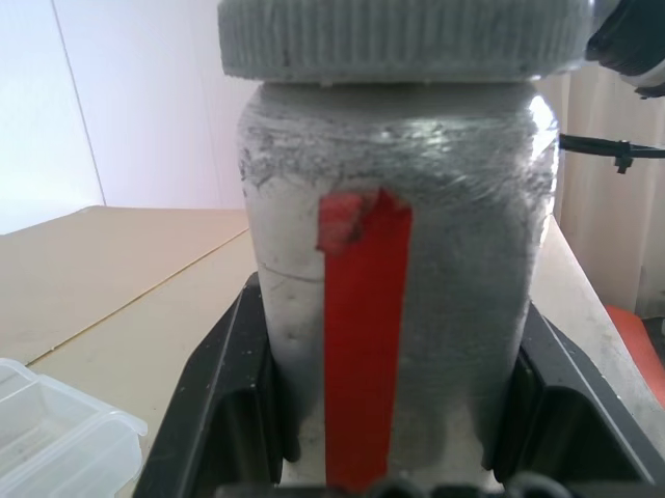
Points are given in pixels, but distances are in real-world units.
How far apart, point to point, are pixel 73,45 and pixel 548,126? Use a full sentence.
=> Pixel 73,45 and pixel 548,126 are 91.9 cm apart.
Depth of pixel 51,424 from the viewer? Use a full sentence.
=> The image puts pixel 51,424 at a depth of 20.8 cm.
Verify: pixel 92,177 has smaller depth from the camera than pixel 558,272.
=> No
Estimate depth: pixel 623,73. Use a full sentence.
=> Along the camera's viewing axis, pixel 623,73 is 25.1 cm out.
